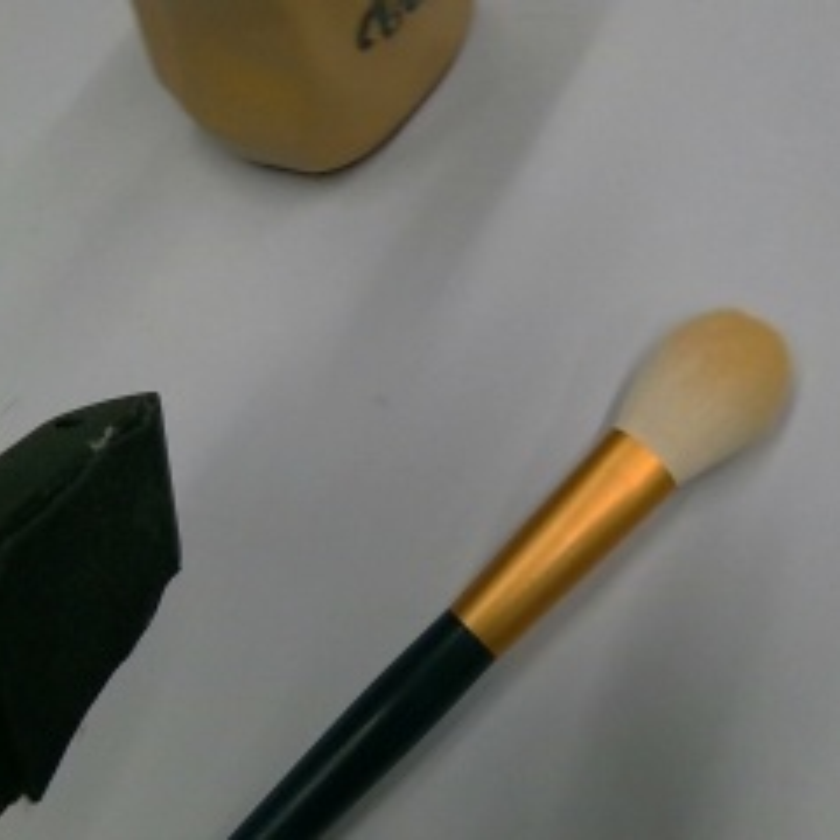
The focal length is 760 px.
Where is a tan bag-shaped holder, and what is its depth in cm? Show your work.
Location: (302, 78)
Edge pixels: (166, 85), (432, 85)
Apparent size = 432 - 166 = 266 px
Actual size ≈ 6.0 cm
Distance = focal length * actual size / apparent size = 760 * 6.0 / 266 = 17.1 cm
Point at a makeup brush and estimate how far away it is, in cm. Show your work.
Location: (708, 386)
Edge pixels: (302, 758), (774, 331)
Apparent size = sqrt((774 - 302)^2 + (758 - 331)^2) = 636 px
Actual size ≈ 11.6 cm
Distance = focal length * actual size / apparent size = 760 * 11.6 / 636 = 13.9 cm
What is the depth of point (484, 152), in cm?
18.0
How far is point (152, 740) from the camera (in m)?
0.139
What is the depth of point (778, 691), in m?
0.129
